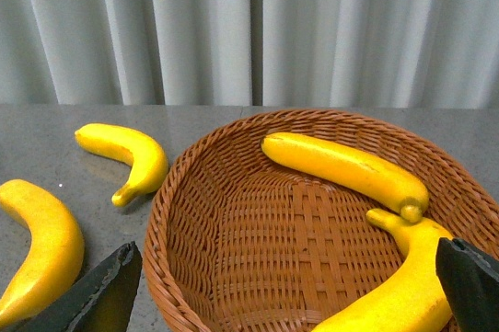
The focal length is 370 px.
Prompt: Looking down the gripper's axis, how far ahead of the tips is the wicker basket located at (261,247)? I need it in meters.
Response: 0.159

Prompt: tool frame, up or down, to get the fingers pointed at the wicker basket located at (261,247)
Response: down

